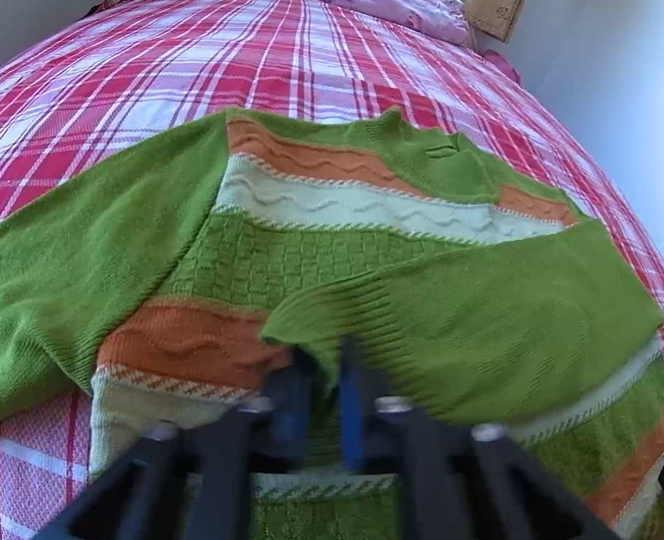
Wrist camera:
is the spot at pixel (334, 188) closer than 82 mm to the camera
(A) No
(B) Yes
A
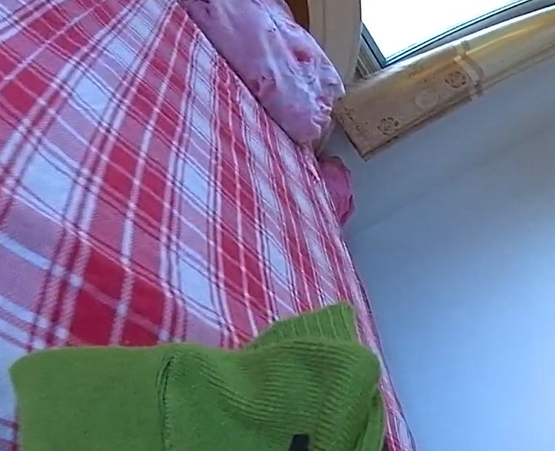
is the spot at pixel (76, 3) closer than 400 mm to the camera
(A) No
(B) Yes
A
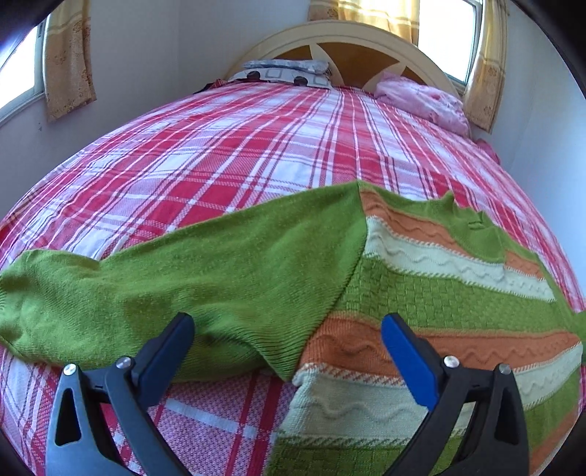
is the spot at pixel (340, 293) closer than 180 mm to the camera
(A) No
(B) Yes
B
